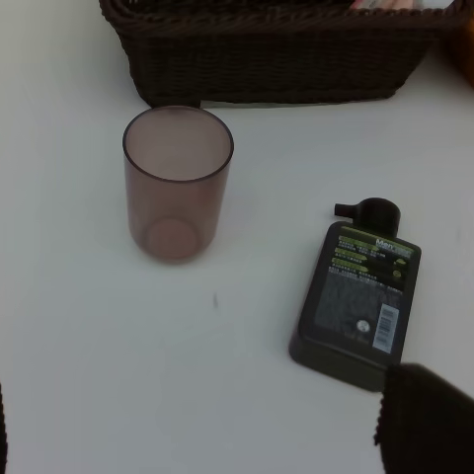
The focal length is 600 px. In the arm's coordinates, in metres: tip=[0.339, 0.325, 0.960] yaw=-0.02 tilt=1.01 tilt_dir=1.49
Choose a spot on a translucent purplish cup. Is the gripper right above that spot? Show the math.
Translucent purplish cup: pixel (178, 183)
Going straight down, the gripper lands: below the picture
Error right in the picture ≈ 0.012 m
Error up in the picture ≈ 0.182 m
Picture right, in the arm's axes = (cos(yaw), sin(yaw)) = (cos(-0.02), sin(-0.02)) = (1.000, -0.020)
Picture up, in the arm's axes = (-sin(yaw), cos(yaw)) = (0.020, 1.000)
Move = error right × picture right + error up × picture up = 0.012 × (1.000, -0.020) + 0.182 × (0.020, 1.000) = (0.016, 0.182) m
Target = tip + move = (0.339, 0.325) + (0.016, 0.182) = (0.355, 0.507) m
Length of the move = √(0.016² + 0.182²) = 0.183 m
Lined up (within 0.02 m)? 0.183 ≥ 0.02, so no
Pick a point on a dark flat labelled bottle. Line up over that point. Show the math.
Dark flat labelled bottle: pixel (358, 293)
Going straight down, the gripper lands: below the picture
Error right in the picture ≈ 0.135 m
Error up in the picture ≈ 0.146 m
Picture right, in the arm's axes = (cos(yaw), sin(yaw)) = (cos(-0.02), sin(-0.02)) = (1.000, -0.020)
Picture up, in the arm's axes = (-sin(yaw), cos(yaw)) = (0.020, 1.000)
Move = error right × picture right + error up × picture up = 0.135 × (1.000, -0.020) + 0.146 × (0.020, 1.000) = (0.138, 0.143) m
Target = tip + move = (0.339, 0.325) + (0.138, 0.143) = (0.477, 0.468) m
Length of the move = √(0.138² + 0.143²) = 0.199 m
Lined up already (within 0.02 m)? 0.199 ≥ 0.02, so no
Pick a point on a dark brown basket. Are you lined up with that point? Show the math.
Dark brown basket: pixel (270, 59)
Going straight down, the gripper lands: below the picture
Error right in the picture ≈ 0.092 m
Error up in the picture ≈ 0.347 m
Picture right, in the arm's axes = (cos(yaw), sin(yaw)) = (cos(-0.02), sin(-0.02)) = (1.000, -0.020)
Picture up, in the arm's axes = (-sin(yaw), cos(yaw)) = (0.020, 1.000)
Move = error right × picture right + error up × picture up = 0.092 × (1.000, -0.020) + 0.347 × (0.020, 1.000) = (0.099, 0.345) m
Target = tip + move = (0.339, 0.325) + (0.099, 0.345) = (0.438, 0.670) m
Length of the move = √(0.099² + 0.345²) = 0.359 m
Lined up (within 0.02 m)? 0.359 ≥ 0.02, so no
